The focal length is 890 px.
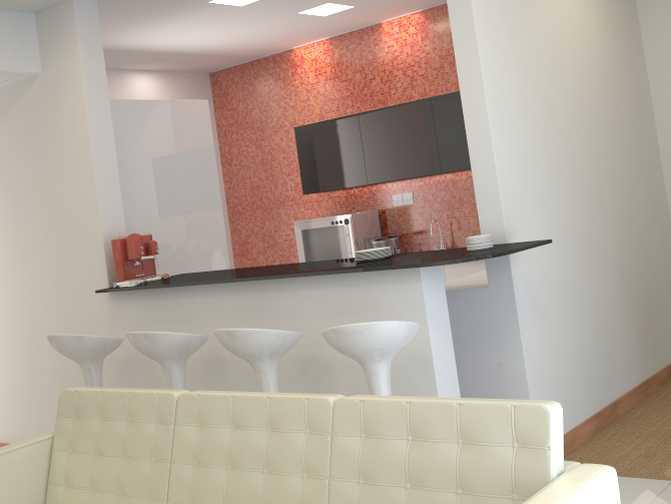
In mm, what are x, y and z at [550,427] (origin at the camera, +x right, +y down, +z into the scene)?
(578, 468, 2423)

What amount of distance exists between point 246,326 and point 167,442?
1.82 meters

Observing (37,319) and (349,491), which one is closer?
(349,491)

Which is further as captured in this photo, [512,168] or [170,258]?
[170,258]

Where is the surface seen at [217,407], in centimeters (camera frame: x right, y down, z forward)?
(-42, 55, 330)

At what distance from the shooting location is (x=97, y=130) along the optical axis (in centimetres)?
605

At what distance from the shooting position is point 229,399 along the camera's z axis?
3.26 metres

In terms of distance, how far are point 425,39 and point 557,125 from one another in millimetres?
2805

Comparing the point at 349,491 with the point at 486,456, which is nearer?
the point at 486,456

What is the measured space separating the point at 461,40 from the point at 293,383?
211cm

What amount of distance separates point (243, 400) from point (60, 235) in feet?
11.8

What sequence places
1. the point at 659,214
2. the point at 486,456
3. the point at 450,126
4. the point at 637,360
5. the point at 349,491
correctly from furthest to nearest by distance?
the point at 450,126, the point at 659,214, the point at 637,360, the point at 349,491, the point at 486,456

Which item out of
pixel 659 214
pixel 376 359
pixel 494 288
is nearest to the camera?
pixel 376 359

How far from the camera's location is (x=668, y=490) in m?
4.24

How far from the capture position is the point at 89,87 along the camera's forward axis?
6.02m

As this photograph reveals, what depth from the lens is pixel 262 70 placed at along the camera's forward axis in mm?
9190

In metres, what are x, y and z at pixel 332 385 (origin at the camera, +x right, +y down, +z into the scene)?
(-0.01, 0.71, 4.86)

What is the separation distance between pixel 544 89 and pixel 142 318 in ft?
9.60

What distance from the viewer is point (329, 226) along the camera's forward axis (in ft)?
27.0

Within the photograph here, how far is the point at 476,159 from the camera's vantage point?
4.81 meters

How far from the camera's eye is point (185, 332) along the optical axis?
560 centimetres

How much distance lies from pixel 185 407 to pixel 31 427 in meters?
3.91

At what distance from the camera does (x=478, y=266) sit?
286 inches
